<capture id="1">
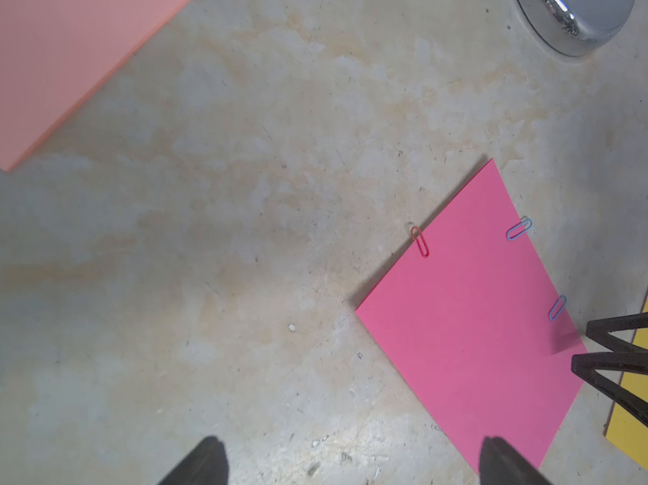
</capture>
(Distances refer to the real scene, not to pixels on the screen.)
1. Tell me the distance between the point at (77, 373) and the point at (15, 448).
32 mm
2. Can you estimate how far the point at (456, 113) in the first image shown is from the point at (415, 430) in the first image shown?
198 mm
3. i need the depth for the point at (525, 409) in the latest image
231 mm
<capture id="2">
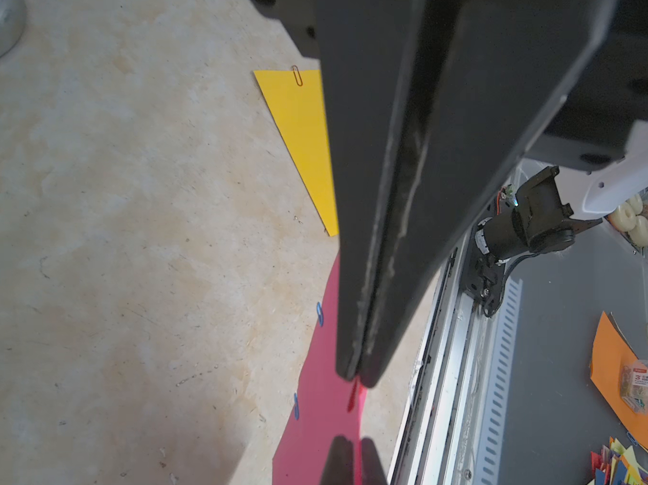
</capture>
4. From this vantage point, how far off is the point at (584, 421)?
450 mm
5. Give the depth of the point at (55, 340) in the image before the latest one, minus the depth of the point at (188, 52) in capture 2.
-242 mm
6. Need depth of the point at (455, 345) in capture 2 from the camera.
396 mm
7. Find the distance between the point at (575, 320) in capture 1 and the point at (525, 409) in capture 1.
88 mm
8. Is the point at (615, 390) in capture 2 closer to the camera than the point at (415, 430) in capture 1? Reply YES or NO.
NO
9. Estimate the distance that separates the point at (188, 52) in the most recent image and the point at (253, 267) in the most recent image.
236 mm
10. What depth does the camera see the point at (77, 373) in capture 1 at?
137 mm
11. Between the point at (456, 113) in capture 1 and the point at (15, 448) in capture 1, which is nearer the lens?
The point at (15, 448) in capture 1
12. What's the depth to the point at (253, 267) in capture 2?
325 mm
